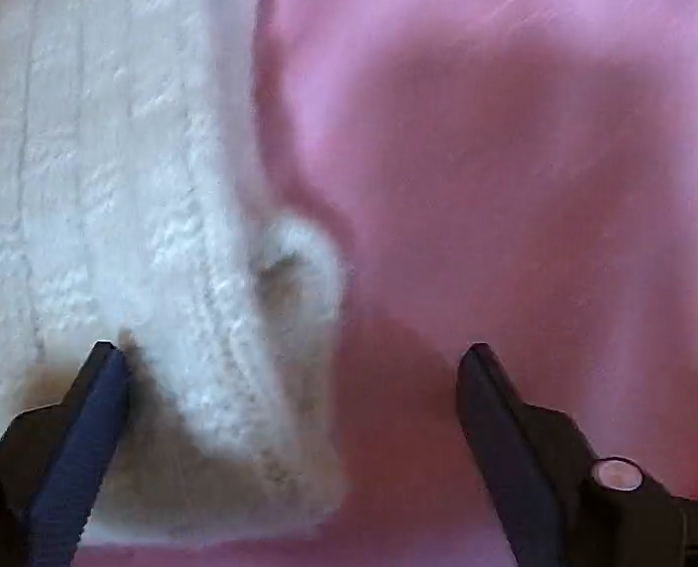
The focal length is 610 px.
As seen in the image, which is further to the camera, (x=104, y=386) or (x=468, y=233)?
(x=468, y=233)

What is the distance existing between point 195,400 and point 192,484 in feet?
0.05

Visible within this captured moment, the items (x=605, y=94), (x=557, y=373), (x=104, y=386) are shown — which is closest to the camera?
(x=104, y=386)

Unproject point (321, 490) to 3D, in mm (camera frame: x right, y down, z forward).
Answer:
(-4, 39, 112)

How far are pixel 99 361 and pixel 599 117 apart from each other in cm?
13.8

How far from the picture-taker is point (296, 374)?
0.393 ft

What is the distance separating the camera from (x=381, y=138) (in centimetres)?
16.7

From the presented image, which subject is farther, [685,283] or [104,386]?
[685,283]

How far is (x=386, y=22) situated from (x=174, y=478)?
15.0cm

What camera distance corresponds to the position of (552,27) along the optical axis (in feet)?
0.57

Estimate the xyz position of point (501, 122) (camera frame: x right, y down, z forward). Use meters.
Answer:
(0.042, -0.043, 0.162)

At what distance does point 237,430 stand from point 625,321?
0.09 meters

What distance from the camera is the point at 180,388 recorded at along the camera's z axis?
4.44 inches

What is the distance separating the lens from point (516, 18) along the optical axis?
177 millimetres

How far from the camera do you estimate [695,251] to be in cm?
13.4

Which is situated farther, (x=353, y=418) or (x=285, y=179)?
(x=285, y=179)

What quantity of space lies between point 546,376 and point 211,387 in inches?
2.83

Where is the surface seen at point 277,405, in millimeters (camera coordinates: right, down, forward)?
(-13, 23, 112)

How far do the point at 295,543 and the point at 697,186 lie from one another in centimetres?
12.8

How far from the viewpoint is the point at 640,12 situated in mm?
167

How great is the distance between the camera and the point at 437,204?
0.509 ft

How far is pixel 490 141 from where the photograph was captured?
16.0 centimetres

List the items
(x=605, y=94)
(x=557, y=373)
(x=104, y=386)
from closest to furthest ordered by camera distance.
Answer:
(x=104, y=386) < (x=557, y=373) < (x=605, y=94)
